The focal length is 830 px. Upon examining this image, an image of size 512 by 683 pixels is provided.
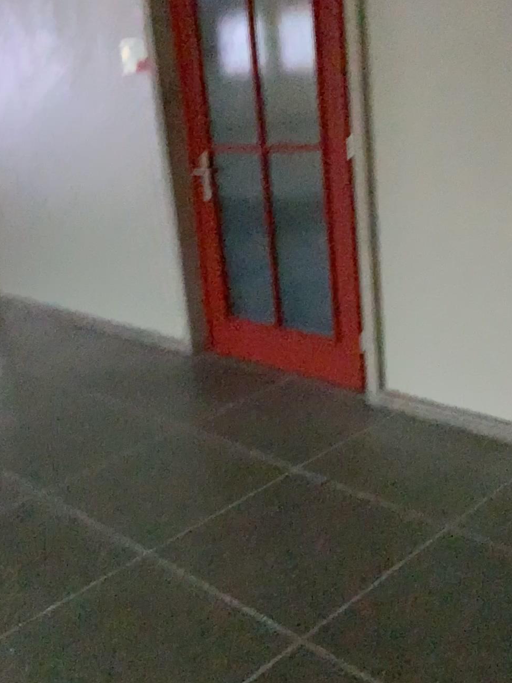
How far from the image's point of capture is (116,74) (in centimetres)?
442

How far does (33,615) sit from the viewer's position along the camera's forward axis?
2420mm

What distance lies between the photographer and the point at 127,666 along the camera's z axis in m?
2.18

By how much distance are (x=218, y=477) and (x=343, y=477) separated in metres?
0.47

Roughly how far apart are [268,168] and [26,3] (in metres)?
2.13

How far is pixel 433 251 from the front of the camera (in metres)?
3.24

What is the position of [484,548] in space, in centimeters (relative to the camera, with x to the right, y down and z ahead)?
(68, 61, 249)

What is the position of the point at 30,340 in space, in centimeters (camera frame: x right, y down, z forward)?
(-135, -1, 501)

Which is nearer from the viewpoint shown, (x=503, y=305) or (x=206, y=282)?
(x=503, y=305)

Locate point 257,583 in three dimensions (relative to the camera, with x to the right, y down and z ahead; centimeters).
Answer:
(0, 70, 246)

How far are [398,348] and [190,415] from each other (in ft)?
3.15

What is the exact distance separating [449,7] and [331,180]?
91cm

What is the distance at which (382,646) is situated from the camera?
214 centimetres

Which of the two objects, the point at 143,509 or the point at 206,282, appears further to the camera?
the point at 206,282

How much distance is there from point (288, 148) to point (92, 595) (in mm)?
2147

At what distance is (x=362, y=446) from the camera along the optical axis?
3.26m

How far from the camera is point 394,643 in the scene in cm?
215

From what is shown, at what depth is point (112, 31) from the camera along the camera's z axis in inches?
171

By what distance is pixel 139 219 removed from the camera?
4.62 metres

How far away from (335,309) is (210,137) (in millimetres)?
1123
